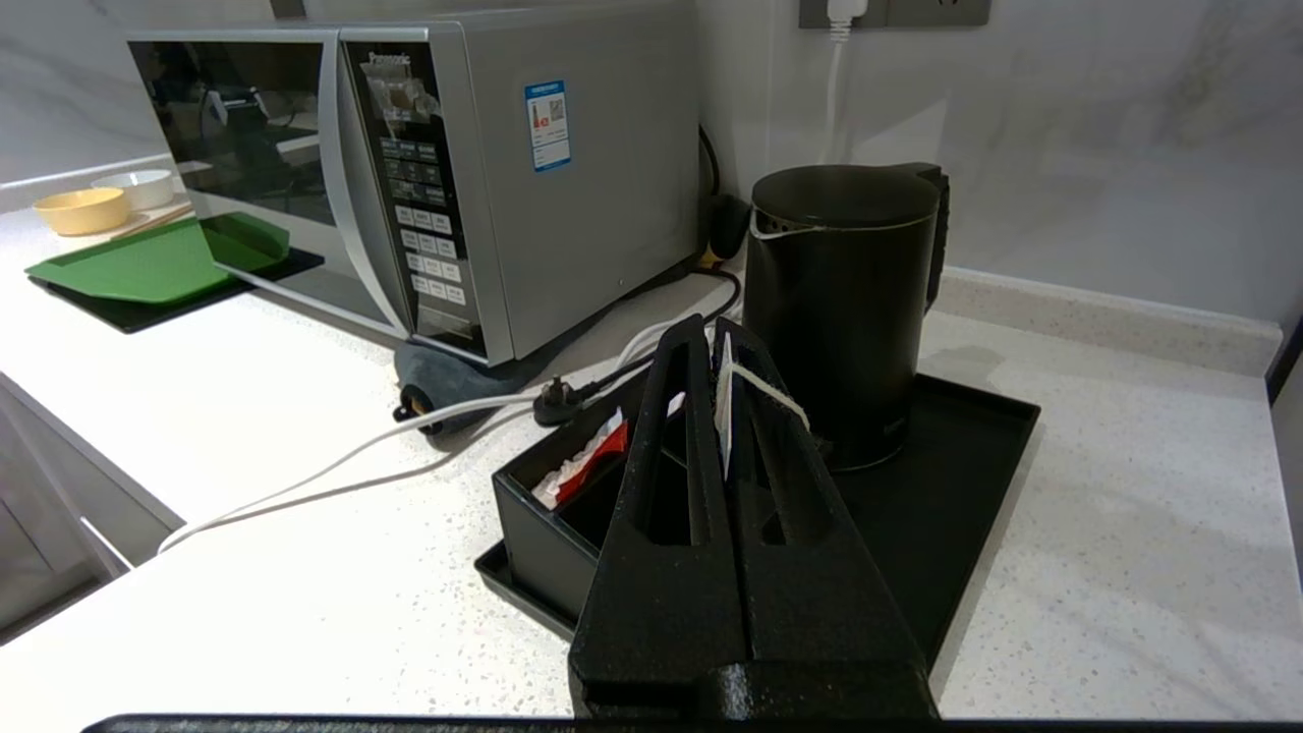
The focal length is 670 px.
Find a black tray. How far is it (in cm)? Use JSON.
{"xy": [924, 500], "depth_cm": 43.2}
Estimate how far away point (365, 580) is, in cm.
40.1
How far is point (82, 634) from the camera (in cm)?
37.3
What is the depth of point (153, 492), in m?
0.49
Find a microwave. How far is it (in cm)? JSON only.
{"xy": [454, 149], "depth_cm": 46.1}
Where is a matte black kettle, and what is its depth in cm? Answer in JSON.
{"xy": [848, 225], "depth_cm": 38.0}
